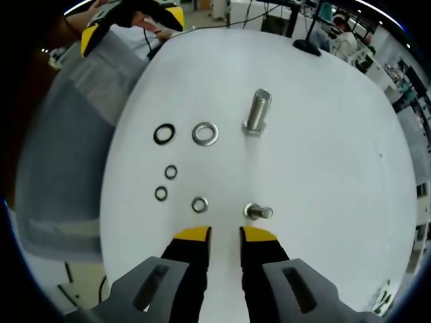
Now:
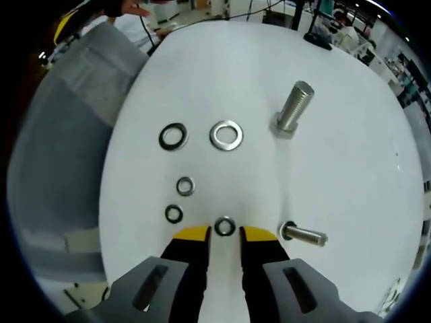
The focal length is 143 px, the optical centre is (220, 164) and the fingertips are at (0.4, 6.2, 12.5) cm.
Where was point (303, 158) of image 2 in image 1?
[269, 153]
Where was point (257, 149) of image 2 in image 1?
[230, 145]
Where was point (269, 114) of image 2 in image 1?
[243, 116]
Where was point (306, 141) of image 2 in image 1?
[273, 139]
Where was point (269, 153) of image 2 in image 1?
[239, 149]
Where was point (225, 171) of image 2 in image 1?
[203, 162]
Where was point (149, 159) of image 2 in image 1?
[145, 152]
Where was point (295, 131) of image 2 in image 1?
[263, 131]
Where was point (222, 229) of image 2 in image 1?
[196, 207]
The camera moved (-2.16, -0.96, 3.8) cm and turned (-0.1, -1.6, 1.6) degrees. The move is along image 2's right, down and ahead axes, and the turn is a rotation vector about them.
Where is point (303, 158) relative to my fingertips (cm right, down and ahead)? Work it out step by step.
In image 1: (269, 153)
Lens distortion: too large to triangulate
Depth ~ 13.9 cm
Right of the camera ~ 9.2 cm
Down from the camera ~ -0.6 cm
From the fingertips = (right, down, depth) - fingertips = (9.2, -0.6, 13.9) - (0.4, 6.2, 12.5) = (8.8, -6.8, 1.4) cm
Would closing now pinch that exact spot? no
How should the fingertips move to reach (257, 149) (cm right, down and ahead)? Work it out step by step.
In image 1: (230, 145)
Lens distortion: small
Corrected for the turn = (230, 145) rotated by (0.1, 1.6, -1.6) degrees = (233, 144)
Shift in x = 233 - 257 = -24 px
Pixels from centre = 233 - 220 = 13 px
Depth = (focal length * move right - pixels from centre * move ahead) / shift = (143 * (-2.16) - 13 * 3.8) / (-24) = (-308.88 - 49.4) / (-24) = -358.28 / (-24) = 14.9 cm
Right of the camera = (x - centre x) * depth / focal length = (257 - 220) * 14.9 / 143 = 3.9 cm
Down from the camera = (y - centre y) * depth / focal length = (149 - 164) * 14.9 / 143 = -1.6 cm
From the fingertips = (right, down, depth) - fingertips = (3.9, -1.6, 14.9) - (0.4, 6.2, 12.5) = (3.5, -7.8, 2.4) cm
Would closing now pinch that exact spot? no
